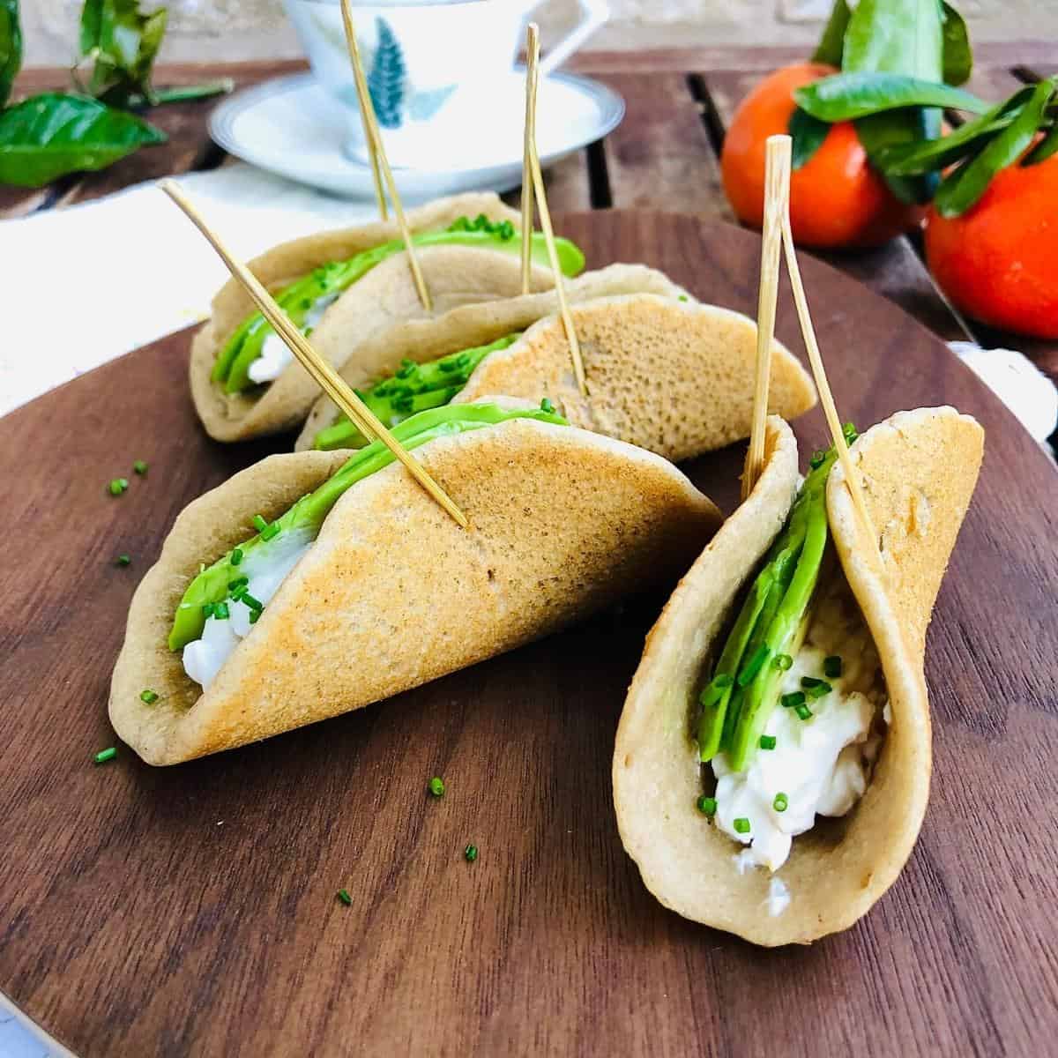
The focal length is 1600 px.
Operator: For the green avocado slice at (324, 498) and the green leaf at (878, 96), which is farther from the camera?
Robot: green leaf
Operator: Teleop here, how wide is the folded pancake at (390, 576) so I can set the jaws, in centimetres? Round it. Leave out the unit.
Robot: 4
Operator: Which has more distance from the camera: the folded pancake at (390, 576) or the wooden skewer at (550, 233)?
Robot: wooden skewer
